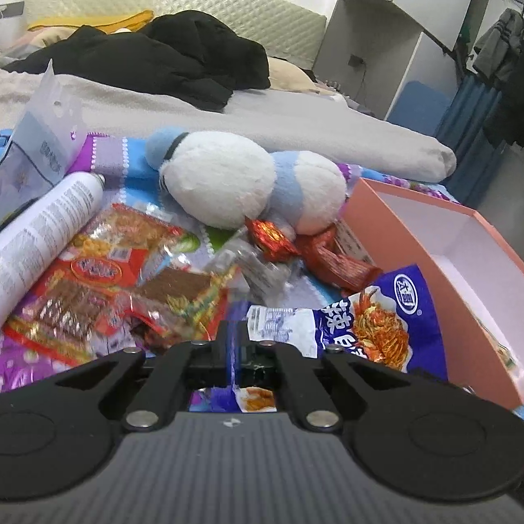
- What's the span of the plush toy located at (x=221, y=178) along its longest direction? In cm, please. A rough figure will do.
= 23
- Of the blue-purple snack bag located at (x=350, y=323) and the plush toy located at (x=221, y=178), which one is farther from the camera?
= plush toy
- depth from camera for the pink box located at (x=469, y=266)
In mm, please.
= 464
